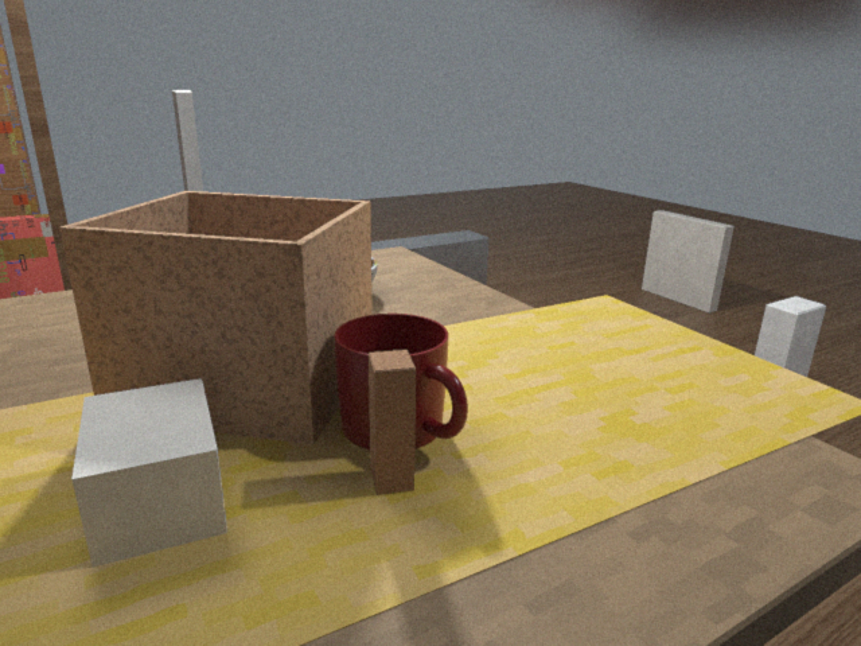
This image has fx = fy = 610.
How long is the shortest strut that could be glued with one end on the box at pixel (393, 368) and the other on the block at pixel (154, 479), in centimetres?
8 centimeters
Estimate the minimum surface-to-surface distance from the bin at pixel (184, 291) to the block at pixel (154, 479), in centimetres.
2 centimeters
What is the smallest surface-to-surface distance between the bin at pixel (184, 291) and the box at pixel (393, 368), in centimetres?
5 centimeters
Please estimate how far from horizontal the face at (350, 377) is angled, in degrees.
89 deg
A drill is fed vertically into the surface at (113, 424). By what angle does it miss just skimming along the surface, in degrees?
90 deg
